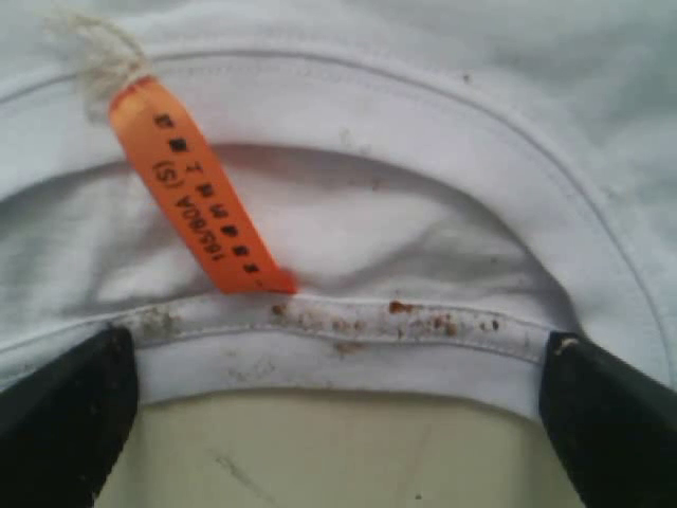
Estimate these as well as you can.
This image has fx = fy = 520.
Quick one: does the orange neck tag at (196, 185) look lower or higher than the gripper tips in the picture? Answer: Higher
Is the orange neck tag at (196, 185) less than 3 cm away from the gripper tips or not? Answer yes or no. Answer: No
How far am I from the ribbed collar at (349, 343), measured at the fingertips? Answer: 6 mm
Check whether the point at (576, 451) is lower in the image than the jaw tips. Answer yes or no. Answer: Yes
